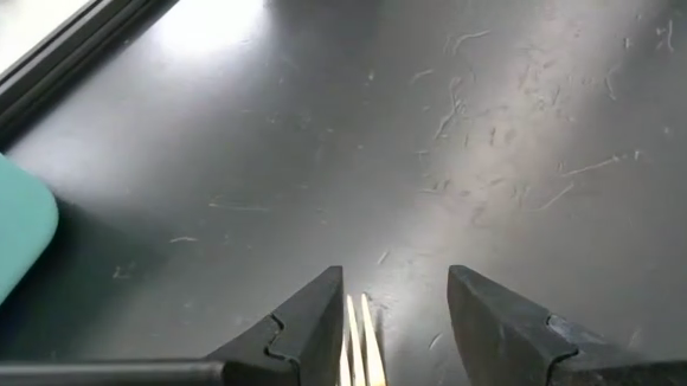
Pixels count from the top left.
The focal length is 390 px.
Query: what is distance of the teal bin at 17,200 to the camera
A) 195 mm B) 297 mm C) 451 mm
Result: A) 195 mm
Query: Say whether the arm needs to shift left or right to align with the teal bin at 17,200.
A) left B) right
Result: A) left
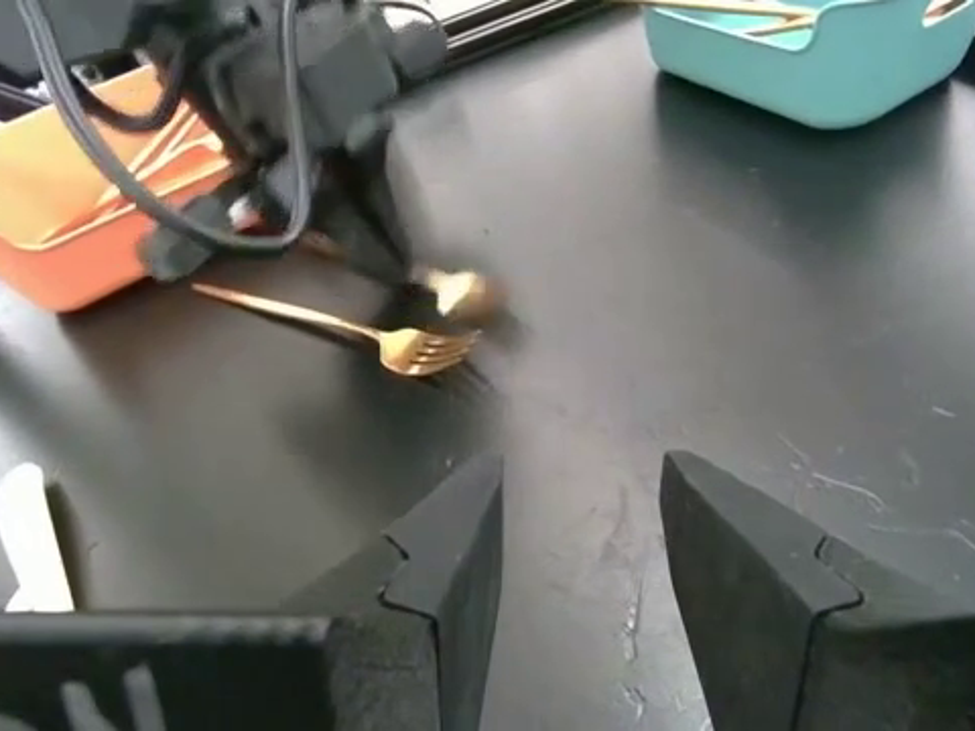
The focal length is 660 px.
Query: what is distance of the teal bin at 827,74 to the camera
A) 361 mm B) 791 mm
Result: A) 361 mm
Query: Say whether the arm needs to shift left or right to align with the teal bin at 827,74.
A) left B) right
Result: B) right
